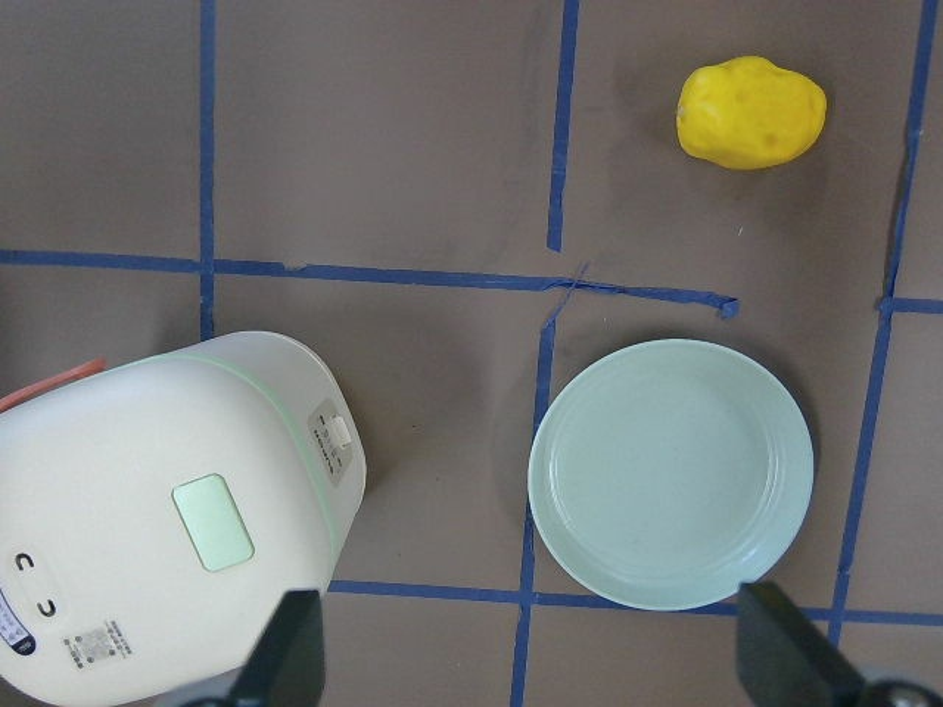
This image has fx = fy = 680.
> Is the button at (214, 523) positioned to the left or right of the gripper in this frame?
Left.
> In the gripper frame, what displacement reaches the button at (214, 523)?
0.135 metres left, 0.037 metres down, 0.159 metres forward.
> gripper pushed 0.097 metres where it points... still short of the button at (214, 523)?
yep
